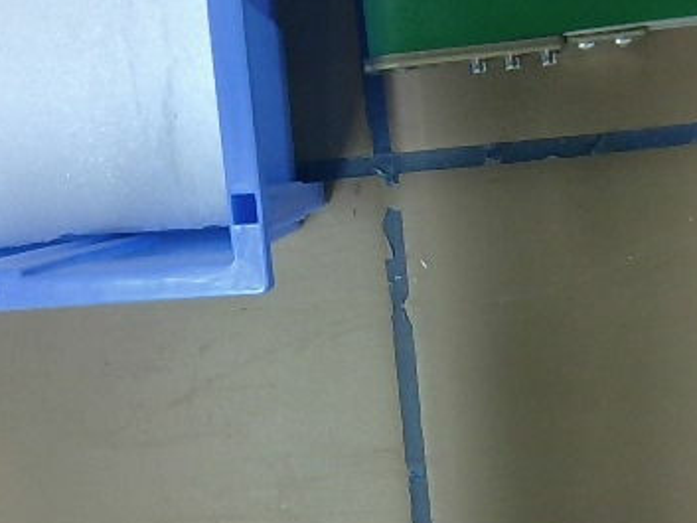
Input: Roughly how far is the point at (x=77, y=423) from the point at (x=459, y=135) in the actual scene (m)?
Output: Approximately 0.243 metres.
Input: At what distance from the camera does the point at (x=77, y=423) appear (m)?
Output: It's roughly 0.481 metres from the lens.
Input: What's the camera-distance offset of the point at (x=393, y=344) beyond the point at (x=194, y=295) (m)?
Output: Just about 0.136 metres.
